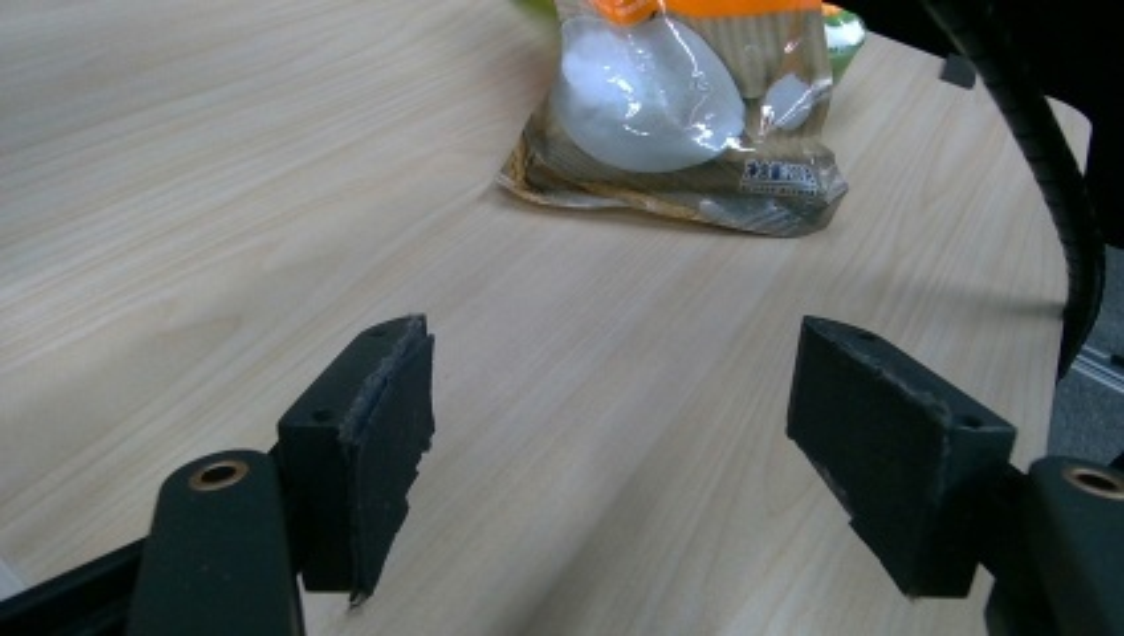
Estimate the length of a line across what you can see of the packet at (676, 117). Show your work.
Real size ≈ 13.1 cm
Edge pixels: (531, 117), (823, 117)
Size in pixels = 823 - 531 = 292 px
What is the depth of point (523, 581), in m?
0.148
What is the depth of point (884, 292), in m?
0.235
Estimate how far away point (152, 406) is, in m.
0.166
